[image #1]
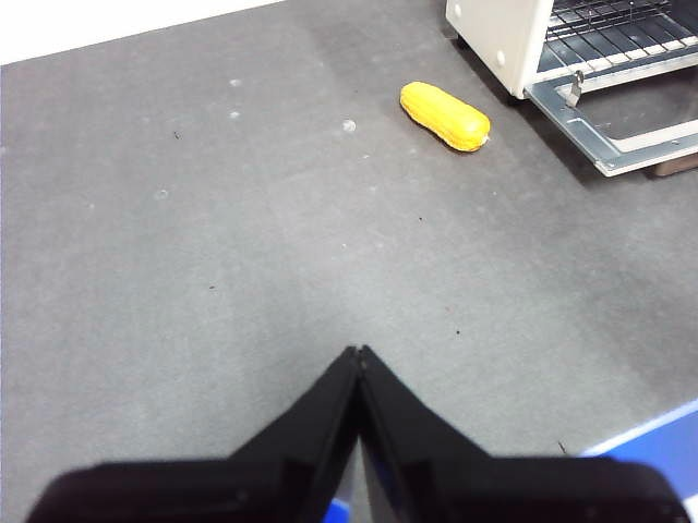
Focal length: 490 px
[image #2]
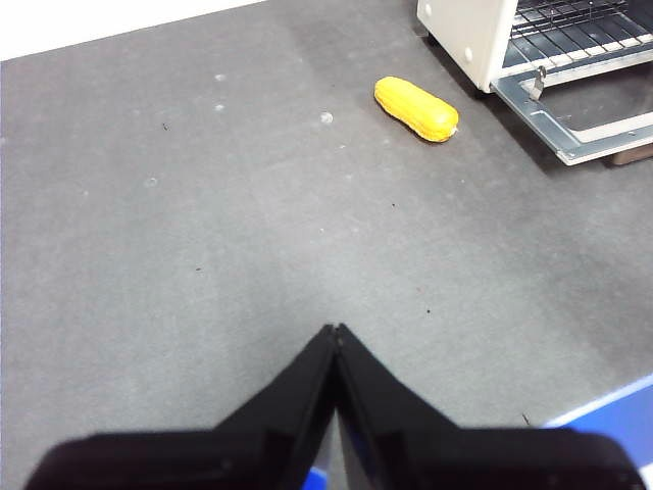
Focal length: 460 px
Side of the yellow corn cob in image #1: right.
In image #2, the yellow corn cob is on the right.
